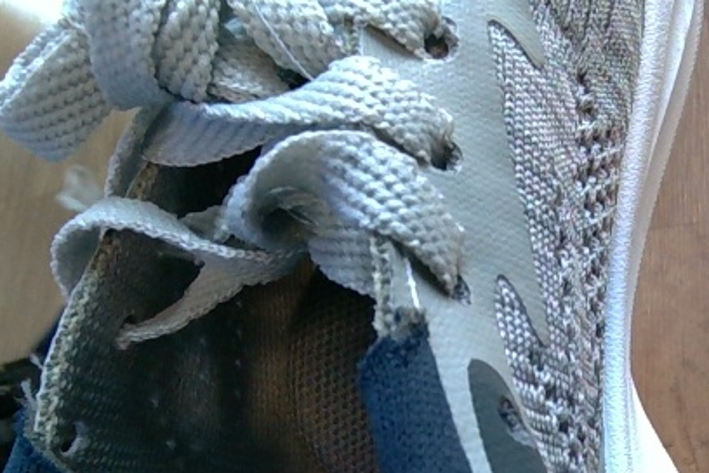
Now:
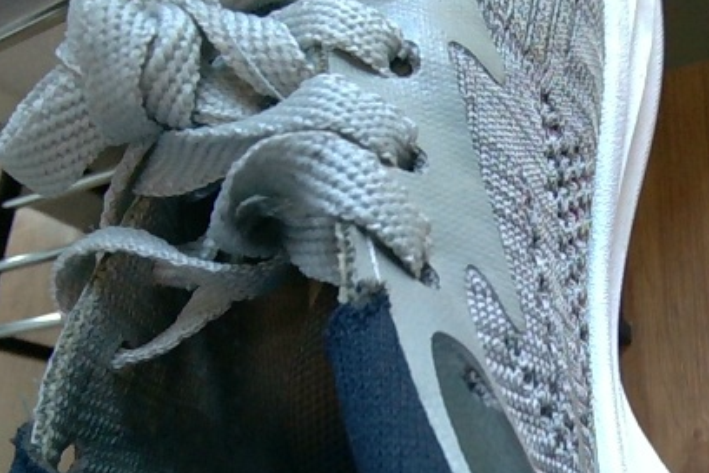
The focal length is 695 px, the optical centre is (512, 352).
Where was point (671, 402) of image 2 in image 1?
[667, 403]
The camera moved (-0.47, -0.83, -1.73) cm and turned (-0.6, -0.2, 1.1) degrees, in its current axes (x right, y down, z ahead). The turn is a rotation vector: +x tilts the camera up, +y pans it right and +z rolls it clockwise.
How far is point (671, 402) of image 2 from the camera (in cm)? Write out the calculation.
Match in image 1: (667, 403)
Lens distortion: small
Without the rotation = (667, 403) rotated by (0.6, 0.2, -1.1) degrees = (670, 393)
Parallax in y = 393 - 402 = -9 px, too small to triangulate
Depth ≈ 53.1 cm
